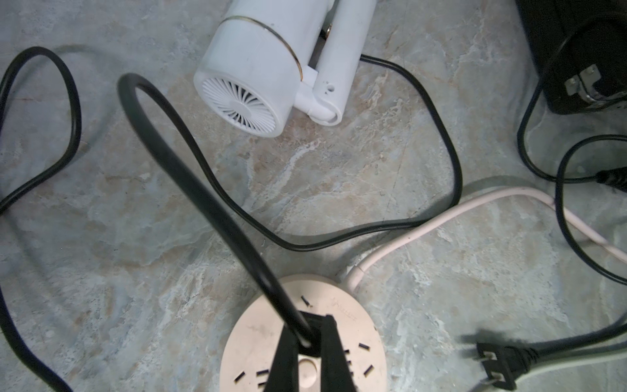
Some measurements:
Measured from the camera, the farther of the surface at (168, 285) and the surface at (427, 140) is the surface at (427, 140).
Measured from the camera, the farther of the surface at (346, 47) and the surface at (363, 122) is the surface at (363, 122).
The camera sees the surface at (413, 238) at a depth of 0.18 metres.
